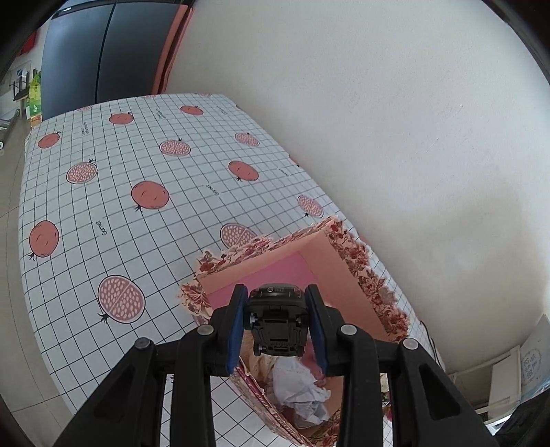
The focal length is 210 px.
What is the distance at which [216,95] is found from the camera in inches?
26.52

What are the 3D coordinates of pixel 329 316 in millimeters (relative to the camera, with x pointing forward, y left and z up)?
(88, -26, -35)

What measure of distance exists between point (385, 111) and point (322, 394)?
590 millimetres

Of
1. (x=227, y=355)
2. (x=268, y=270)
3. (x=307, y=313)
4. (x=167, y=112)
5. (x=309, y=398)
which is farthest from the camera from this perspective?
(x=167, y=112)

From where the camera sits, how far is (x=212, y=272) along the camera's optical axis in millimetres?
216

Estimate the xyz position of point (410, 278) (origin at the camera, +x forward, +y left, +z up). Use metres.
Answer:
(0.514, -0.407, -0.120)

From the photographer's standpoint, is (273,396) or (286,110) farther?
(286,110)

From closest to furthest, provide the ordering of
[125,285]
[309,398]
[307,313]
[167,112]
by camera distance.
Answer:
[307,313] → [309,398] → [125,285] → [167,112]

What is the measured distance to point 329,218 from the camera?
310 millimetres

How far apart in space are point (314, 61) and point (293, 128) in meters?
0.235

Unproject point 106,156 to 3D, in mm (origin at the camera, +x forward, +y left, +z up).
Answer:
(310, 342, 167)

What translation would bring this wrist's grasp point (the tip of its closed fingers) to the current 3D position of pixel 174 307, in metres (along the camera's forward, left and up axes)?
(0.119, 0.130, -0.059)

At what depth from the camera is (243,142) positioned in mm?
542

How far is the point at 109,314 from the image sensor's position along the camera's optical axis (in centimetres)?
19.8

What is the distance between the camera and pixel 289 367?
0.710ft

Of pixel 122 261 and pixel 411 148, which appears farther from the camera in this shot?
pixel 411 148

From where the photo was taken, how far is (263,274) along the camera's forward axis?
342mm

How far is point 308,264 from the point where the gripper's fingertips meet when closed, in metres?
0.270

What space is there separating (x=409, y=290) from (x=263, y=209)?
0.493 meters

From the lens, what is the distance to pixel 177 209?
33.4 cm

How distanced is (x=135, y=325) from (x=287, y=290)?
0.224 metres

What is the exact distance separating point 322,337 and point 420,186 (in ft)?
1.716

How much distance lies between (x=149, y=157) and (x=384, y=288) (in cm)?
50.4

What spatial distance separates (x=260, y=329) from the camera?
0.104m

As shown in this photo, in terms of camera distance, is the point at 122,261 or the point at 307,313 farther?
the point at 122,261

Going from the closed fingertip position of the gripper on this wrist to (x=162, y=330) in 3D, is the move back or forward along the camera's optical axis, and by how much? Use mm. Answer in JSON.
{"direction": "forward", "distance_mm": 95}

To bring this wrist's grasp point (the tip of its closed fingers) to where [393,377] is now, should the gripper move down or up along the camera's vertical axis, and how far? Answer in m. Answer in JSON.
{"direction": "down", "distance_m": 0.019}
